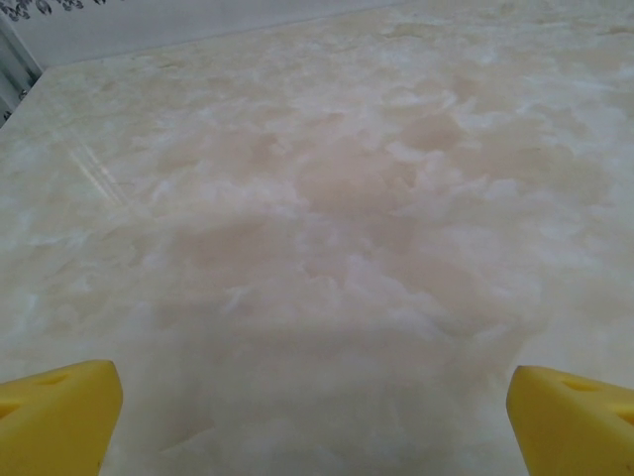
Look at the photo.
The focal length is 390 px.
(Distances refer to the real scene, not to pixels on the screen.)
**If I drew a straight line from the spot at pixel x=556, y=143 to the spot at pixel x=266, y=278, how long would it be?**
0.184 metres

**Estimate the true distance between the spot at pixel x=161, y=45 and the spot at pixel x=598, y=333.**
0.470 metres

**Report the point-to-point distance between the spot at pixel x=574, y=232 and the spot at pixel x=439, y=324.**
0.084 metres

**Say the depth of the spot at pixel x=574, y=232.**
0.187 metres

